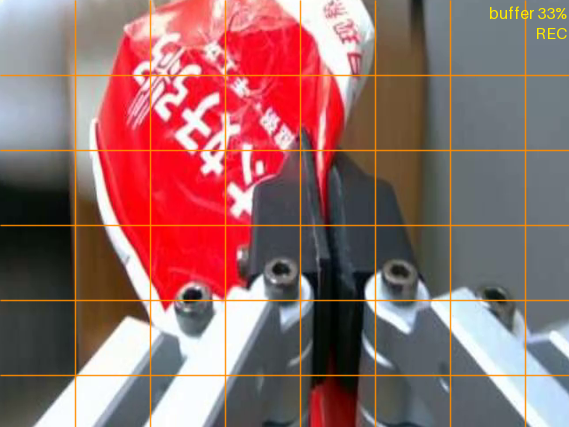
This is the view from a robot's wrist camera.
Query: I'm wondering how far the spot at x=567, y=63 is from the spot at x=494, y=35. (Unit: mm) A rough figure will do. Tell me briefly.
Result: approx 87 mm
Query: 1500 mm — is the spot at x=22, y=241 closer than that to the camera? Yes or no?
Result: yes
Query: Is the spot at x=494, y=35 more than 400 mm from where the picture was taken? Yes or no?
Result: yes
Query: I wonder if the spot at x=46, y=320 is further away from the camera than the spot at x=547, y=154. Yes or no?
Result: yes
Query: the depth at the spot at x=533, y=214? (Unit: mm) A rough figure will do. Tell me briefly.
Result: Roughly 528 mm from the viewpoint.
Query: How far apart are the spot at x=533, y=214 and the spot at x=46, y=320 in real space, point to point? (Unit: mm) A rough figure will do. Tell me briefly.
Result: roughly 682 mm
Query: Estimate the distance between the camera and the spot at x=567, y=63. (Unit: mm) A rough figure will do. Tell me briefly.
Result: The depth is 486 mm.
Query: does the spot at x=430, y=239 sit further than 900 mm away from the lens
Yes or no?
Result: no
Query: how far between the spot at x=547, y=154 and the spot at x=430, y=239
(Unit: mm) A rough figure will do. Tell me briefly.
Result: Around 174 mm, point to point.
